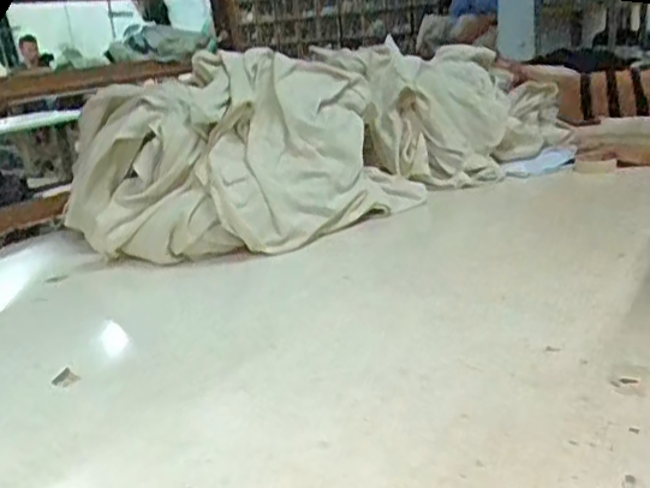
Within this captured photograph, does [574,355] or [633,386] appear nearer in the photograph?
[633,386]

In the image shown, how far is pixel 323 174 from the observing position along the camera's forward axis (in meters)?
1.220

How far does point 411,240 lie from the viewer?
3.724 feet

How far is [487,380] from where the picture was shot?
0.685 metres

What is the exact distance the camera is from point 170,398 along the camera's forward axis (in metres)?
0.721

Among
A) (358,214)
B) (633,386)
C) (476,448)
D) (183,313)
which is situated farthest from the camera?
(358,214)

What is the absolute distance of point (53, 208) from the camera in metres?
1.548

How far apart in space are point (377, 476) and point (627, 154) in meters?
1.177

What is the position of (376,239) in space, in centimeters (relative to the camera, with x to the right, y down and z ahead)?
(8.6, -0.7, 115.6)

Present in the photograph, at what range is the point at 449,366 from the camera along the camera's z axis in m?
0.726

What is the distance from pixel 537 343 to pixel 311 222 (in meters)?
0.531

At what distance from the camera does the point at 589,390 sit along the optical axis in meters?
0.634

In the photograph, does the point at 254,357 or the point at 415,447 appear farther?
the point at 254,357

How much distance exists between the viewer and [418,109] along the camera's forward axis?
60.52 inches

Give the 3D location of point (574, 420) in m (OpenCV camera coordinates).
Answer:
(0.213, 0.150, 0.589)

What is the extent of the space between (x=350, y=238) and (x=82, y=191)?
505 millimetres

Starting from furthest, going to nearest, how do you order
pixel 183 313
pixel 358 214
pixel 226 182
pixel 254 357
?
pixel 358 214
pixel 226 182
pixel 183 313
pixel 254 357

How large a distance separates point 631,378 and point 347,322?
33.0 cm

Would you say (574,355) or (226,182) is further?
(226,182)

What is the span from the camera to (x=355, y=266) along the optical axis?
1.042 metres

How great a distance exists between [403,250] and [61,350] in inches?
20.79

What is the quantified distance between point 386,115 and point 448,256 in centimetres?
58.5

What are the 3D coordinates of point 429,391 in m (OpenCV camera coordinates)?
(0.103, 0.145, 0.681)
